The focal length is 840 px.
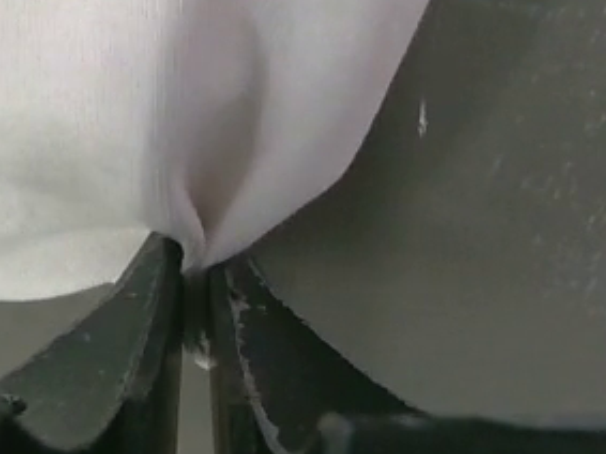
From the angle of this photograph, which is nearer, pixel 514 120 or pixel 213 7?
pixel 213 7

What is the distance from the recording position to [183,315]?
118 millimetres

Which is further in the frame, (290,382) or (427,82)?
(427,82)

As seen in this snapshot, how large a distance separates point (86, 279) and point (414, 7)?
7.1 centimetres

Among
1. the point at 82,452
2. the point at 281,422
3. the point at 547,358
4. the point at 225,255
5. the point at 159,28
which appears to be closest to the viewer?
the point at 82,452

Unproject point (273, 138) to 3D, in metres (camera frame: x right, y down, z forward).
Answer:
(-0.004, -0.013, 0.119)

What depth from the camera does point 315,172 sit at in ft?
0.416

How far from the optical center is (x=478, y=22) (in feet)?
0.442

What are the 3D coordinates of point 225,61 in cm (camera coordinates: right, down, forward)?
(-1.0, -2.2, 11.0)

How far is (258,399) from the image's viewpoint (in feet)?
0.256

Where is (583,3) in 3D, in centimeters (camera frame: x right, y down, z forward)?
(4.4, -3.5, 13.2)

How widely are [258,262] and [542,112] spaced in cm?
5.5

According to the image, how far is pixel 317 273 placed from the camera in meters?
0.153

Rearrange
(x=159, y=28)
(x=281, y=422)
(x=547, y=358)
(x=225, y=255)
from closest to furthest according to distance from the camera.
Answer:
1. (x=281, y=422)
2. (x=159, y=28)
3. (x=225, y=255)
4. (x=547, y=358)

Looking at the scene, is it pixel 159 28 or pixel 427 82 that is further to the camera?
pixel 427 82

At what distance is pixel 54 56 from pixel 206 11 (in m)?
0.021

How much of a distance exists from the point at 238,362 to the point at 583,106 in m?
0.078

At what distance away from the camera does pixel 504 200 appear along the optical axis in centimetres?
14.4

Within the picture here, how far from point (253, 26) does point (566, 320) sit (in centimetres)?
7.8

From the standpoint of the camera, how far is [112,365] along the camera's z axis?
0.282 feet

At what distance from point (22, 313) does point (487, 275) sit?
0.088m

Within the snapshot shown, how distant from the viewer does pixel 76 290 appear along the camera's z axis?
0.480 ft

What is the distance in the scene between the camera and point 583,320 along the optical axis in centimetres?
15.0
